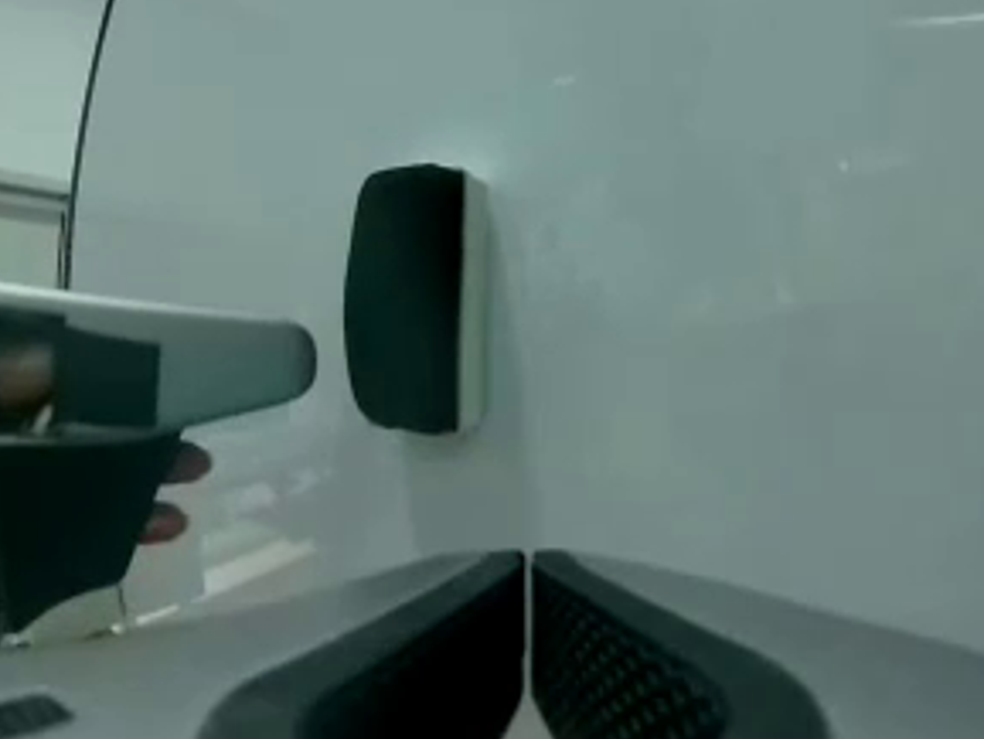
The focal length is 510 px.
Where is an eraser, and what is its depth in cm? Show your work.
Position in the image: (413, 294)
Opposite edges: (417, 165), (417, 434)
Apparent size = 434 − 165 = 269 px
Real size ≈ 11.0 cm
Distance = focal length × real size / apparent size = 510 × 11.0 / 269 = 20.9 cm
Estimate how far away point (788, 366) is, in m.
0.164
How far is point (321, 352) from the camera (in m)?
0.263
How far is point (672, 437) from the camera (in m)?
0.180
